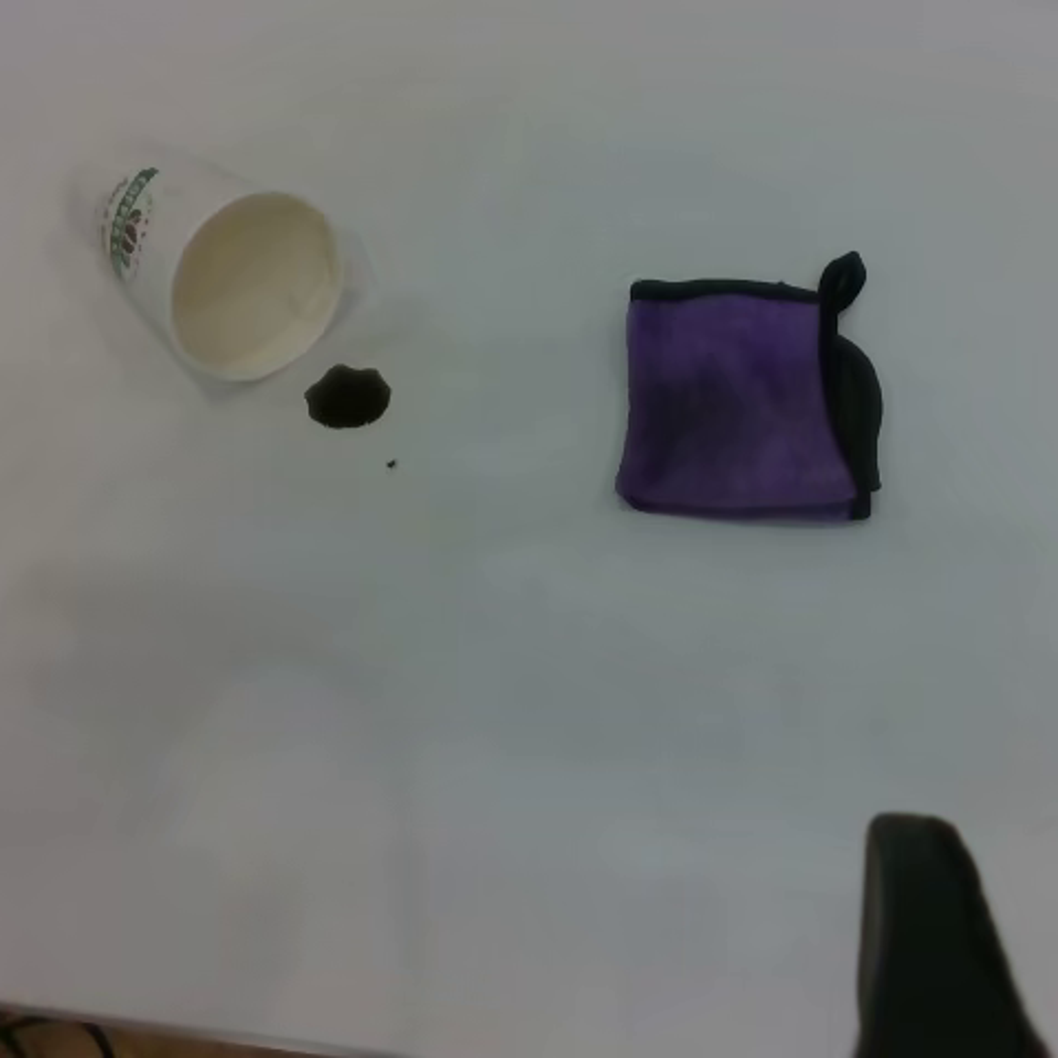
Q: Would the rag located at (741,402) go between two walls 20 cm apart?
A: Yes
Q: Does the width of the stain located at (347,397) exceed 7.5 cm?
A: No
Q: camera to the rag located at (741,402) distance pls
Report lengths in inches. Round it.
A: It's about 23 in away.
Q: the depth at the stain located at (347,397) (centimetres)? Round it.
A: Maybe 61 cm.
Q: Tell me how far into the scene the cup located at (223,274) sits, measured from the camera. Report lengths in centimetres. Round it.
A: It's roughly 62 cm from the lens.
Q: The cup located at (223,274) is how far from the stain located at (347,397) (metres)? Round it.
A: Just about 0.08 m.
